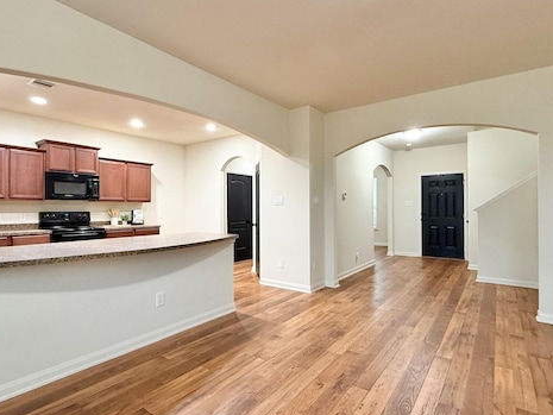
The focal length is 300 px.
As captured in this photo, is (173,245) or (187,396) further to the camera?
(173,245)

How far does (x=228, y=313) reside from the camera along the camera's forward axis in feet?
11.7

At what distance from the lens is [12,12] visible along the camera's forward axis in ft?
6.39

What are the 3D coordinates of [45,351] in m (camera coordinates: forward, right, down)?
(2.16, -1.67, 1.04)

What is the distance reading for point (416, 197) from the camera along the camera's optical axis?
7827 mm

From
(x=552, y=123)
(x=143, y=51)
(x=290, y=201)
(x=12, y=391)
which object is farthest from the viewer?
(x=290, y=201)

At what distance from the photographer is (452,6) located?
7.45ft

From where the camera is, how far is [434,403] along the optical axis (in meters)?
1.98

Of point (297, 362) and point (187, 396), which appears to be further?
point (297, 362)

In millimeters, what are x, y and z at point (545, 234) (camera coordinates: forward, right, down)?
(3342, 2915, 298)

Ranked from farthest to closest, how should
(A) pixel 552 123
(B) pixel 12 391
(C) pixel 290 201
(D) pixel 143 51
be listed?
(C) pixel 290 201 > (A) pixel 552 123 > (D) pixel 143 51 > (B) pixel 12 391

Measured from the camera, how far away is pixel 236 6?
222 cm

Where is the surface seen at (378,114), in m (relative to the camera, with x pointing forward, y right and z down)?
(4.32, 1.44, -1.31)

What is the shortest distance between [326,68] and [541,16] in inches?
68.8

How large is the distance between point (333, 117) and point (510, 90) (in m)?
2.19

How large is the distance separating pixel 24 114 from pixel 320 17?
5019 mm

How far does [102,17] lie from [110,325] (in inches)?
97.4

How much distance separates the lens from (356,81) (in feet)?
11.7

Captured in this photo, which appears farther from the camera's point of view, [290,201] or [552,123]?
[290,201]

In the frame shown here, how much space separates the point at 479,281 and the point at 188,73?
5.40 meters

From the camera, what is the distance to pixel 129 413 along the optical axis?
6.10 ft

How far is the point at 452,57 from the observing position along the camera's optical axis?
304 centimetres

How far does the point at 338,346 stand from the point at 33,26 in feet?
11.3
